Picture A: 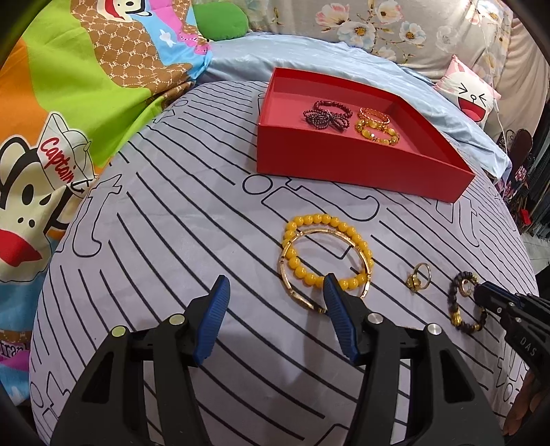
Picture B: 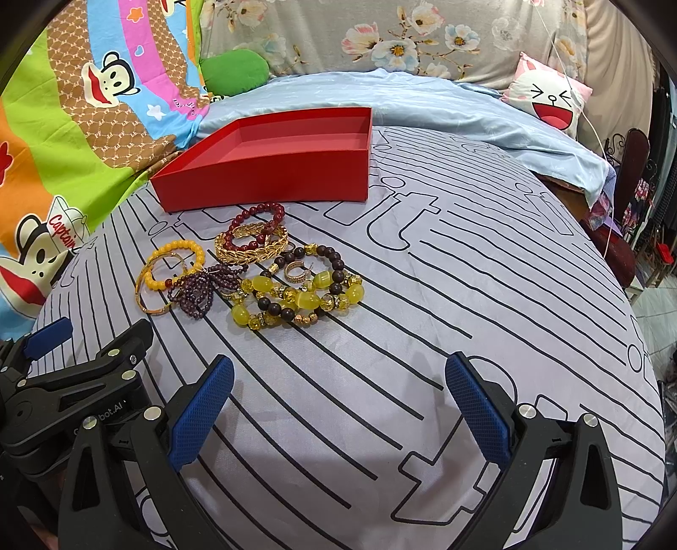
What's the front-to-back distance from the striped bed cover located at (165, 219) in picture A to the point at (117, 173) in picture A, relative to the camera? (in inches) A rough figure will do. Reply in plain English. I'd say 1 inch.
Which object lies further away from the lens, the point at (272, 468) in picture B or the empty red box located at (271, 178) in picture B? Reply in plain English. That's the empty red box located at (271, 178) in picture B.
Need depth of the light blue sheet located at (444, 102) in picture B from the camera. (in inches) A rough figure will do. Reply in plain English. The light blue sheet located at (444, 102) in picture B sits about 21 inches away.
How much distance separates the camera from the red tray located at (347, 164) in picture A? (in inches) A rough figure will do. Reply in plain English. Looks like 7 inches.
